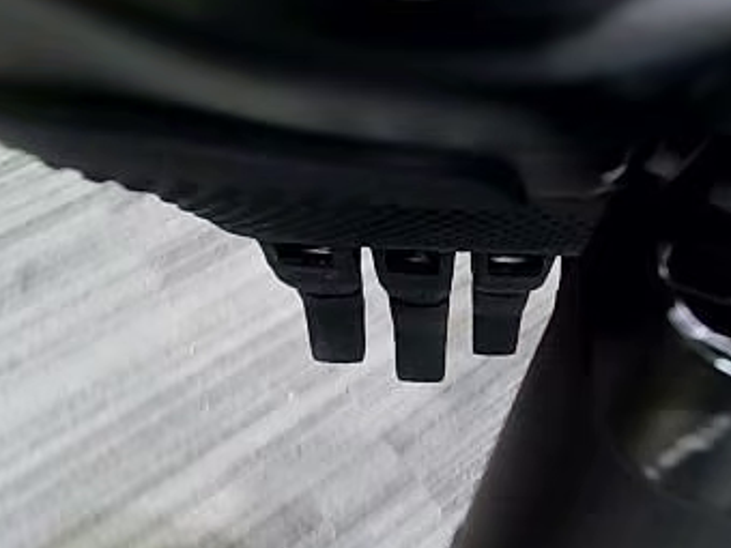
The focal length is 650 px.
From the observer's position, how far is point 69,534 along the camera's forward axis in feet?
1.86

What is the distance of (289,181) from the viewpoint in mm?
74

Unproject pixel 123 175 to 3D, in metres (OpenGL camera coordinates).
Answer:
(-0.025, 0.010, -0.078)

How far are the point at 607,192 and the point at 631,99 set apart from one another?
0.01 metres

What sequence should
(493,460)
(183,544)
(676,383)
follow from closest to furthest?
(676,383) < (493,460) < (183,544)

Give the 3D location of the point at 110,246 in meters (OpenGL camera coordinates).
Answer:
(-0.219, 0.020, -0.650)

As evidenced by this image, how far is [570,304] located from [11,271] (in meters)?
0.64

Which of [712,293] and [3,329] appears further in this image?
[3,329]

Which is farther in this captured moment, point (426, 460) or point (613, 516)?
point (426, 460)

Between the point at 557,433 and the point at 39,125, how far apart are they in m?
0.06

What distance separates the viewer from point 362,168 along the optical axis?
0.07 meters

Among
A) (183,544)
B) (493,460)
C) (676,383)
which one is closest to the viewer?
(676,383)

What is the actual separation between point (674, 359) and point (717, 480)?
1.3cm

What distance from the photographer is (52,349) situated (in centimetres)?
61.5

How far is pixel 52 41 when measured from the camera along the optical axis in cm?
6.2

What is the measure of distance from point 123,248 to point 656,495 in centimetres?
63.6

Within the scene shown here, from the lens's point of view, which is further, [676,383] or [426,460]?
[426,460]

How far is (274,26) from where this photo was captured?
0.06m

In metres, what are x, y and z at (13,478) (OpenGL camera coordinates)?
(-0.276, -0.167, -0.577)

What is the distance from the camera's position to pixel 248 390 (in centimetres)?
62.0

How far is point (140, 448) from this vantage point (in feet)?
1.95

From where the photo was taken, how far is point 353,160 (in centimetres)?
6.8

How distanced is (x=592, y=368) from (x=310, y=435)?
22.25 inches
